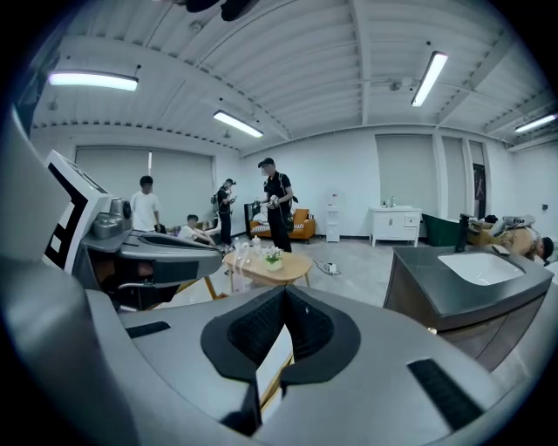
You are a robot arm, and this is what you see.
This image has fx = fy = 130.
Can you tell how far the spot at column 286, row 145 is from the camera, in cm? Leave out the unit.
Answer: 339.8
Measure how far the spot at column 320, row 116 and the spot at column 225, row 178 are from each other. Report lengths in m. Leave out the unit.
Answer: 3.105
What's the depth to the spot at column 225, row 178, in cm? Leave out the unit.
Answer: 375.0
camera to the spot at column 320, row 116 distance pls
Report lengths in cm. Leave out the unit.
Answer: 240.6
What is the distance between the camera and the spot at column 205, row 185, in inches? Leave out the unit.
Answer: 134.7
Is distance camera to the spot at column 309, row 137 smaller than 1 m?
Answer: nope
